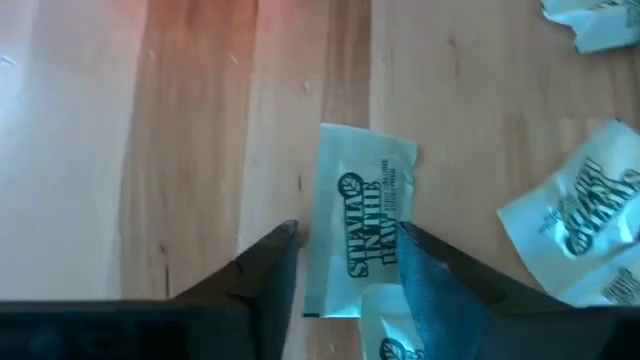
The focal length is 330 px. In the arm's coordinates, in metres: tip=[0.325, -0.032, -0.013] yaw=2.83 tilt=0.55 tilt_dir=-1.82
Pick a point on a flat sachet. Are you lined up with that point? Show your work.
Flat sachet: pixel (365, 200)
Where the gripper would land: (352, 239)
Gap right in the picture ≈ 0.004 m
Gap up in the picture ≈ 0.013 m
Picture right, in the arm's axes = (cos(yaw), sin(yaw)) = (cos(2.83), sin(2.83)) = (-0.952, 0.307)
Picture up, in the arm's axes = (-sin(yaw), cos(yaw)) = (-0.307, -0.952)
Move = gap right × picture right + gap up × picture up = 0.004 × (-0.952, 0.307) + 0.013 × (-0.307, -0.952) = (-0.008, -0.011) m
Goal = tip + move = (0.325, -0.032) + (-0.008, -0.011) = (0.317, -0.043) m
Length of the move = √((-0.008)² + (-0.011)²) = 0.014 m
Lined up (within 0.02 m)? 0.014 < 0.02, so yes
